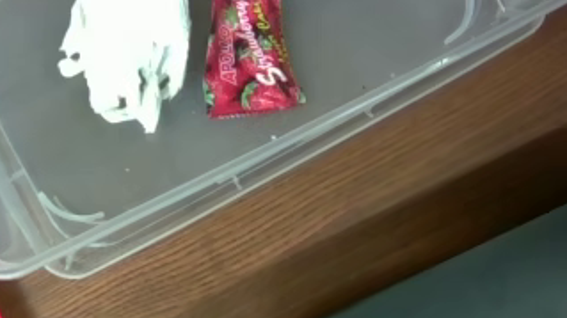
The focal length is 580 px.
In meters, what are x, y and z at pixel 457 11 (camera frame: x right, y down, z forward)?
(0.096, -0.083, 0.363)

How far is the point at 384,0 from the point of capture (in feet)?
1.174

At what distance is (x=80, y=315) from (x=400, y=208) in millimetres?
189

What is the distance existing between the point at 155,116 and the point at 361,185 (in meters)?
0.122

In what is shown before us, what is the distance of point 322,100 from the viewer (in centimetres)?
34.1

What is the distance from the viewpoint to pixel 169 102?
0.326m

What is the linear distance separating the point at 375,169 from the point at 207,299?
0.394 ft

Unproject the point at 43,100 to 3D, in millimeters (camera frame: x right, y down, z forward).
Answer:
(-135, -34, 314)

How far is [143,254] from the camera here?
0.312 meters

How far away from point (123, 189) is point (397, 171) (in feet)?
0.507

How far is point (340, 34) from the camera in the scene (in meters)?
0.350

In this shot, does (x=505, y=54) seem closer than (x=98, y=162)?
No

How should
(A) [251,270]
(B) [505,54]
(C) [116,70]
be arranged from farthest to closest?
(B) [505,54] → (A) [251,270] → (C) [116,70]

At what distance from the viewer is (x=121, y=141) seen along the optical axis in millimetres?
317

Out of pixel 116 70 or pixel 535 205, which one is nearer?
pixel 116 70

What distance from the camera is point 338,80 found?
34.5 centimetres

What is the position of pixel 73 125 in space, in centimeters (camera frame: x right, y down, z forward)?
(-11.8, -2.0, 31.4)

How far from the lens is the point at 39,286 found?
299 millimetres

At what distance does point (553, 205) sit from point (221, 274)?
19.1 centimetres

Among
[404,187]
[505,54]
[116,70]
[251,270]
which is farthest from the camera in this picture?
[505,54]

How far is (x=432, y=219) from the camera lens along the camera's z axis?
34.3 cm

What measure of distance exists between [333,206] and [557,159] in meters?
0.130

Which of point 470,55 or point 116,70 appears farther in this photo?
point 470,55
